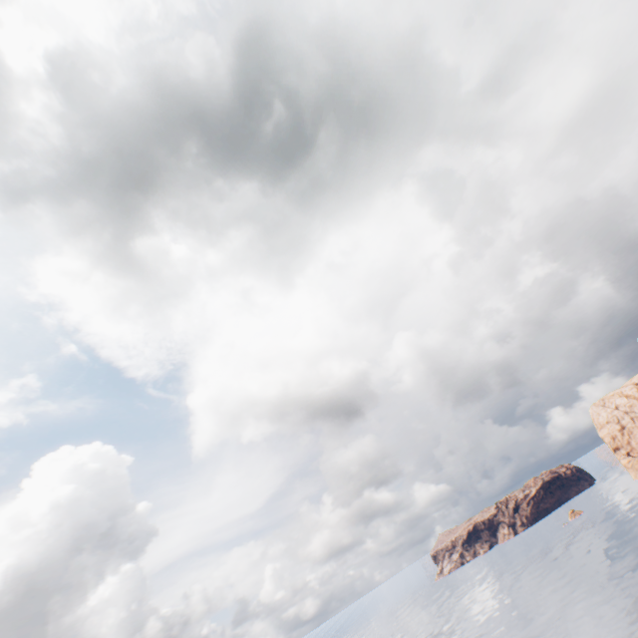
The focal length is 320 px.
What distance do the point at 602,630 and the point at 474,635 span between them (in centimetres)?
3964

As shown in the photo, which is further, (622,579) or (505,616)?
(505,616)

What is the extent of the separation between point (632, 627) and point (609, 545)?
42710 mm

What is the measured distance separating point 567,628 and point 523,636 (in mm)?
10856

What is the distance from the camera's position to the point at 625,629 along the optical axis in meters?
46.1

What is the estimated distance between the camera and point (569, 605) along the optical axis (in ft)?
204

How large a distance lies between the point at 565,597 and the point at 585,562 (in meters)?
16.7

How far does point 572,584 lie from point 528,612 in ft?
37.4

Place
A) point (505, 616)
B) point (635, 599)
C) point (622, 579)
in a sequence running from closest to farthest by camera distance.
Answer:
1. point (635, 599)
2. point (622, 579)
3. point (505, 616)

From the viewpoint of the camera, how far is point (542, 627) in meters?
60.7

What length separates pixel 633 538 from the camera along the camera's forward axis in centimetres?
7319

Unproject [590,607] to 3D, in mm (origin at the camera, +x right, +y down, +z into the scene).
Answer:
(48646, 51680, 57125)

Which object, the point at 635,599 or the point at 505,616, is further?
the point at 505,616

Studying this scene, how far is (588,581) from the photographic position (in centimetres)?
6681

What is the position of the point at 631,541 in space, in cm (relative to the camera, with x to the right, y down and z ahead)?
(7084, 5051, 7231)

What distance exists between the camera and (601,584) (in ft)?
205

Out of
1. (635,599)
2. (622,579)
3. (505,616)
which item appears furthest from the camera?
(505,616)

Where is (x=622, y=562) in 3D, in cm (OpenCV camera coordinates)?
(6233, 5005, 6550)

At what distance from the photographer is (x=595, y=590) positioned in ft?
202

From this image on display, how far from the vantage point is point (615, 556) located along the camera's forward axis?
70.0 meters

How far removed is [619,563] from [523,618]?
22971mm

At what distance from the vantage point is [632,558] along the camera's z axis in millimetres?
64625
